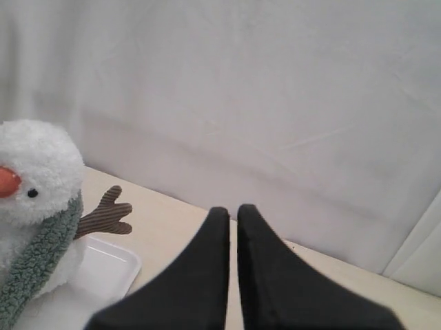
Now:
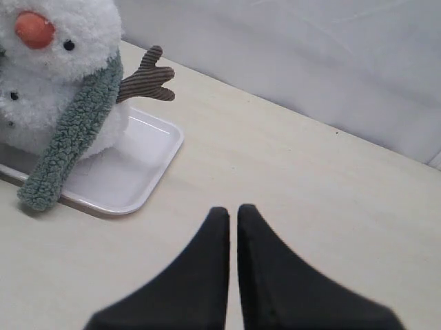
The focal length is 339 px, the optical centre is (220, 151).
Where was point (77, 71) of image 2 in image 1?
[37, 215]
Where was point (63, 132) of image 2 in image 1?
[16, 276]
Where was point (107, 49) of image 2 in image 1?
[68, 194]
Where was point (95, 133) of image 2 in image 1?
[49, 274]
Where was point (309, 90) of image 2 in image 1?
[263, 206]
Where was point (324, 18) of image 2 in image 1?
[269, 145]
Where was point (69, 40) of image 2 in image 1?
[34, 189]
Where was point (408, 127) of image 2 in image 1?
[357, 239]
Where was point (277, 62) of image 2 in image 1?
[232, 182]
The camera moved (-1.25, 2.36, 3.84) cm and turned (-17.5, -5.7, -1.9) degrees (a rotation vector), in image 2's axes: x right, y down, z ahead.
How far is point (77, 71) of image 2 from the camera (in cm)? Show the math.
In image 1: (37, 215)
Lens distortion: small
With the camera's turn undone = (37, 215) rotated by (17.5, 5.7, 1.9) degrees = (80, 105)
Shift in y = 105 − 71 = 34 px
Pixels from centre = 105 − 151 = -46 px
Depth = (focal length × move down − pixels from centre × move ahead) / shift = (339 × 2.36 − (-46) × 3.84) / 34 = (800.04 − (-176.64)) / 34 = 976.68 / 34 = 28.7 cm
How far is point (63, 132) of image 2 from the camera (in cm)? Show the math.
In image 1: (16, 276)
Lens distortion: small
With the camera's turn undone = (16, 276) rotated by (17.5, 5.7, 1.9) degrees = (67, 158)
Shift in y = 158 − 132 = 26 px
Pixels from centre = 158 − 151 = 7 px
Depth = (focal length × move down − pixels from centre × move ahead) / shift = (339 × 2.36 − 7 × 3.84) / 26 = (800.04 − 26.88) / 26 = 773.16 / 26 = 29.7 cm
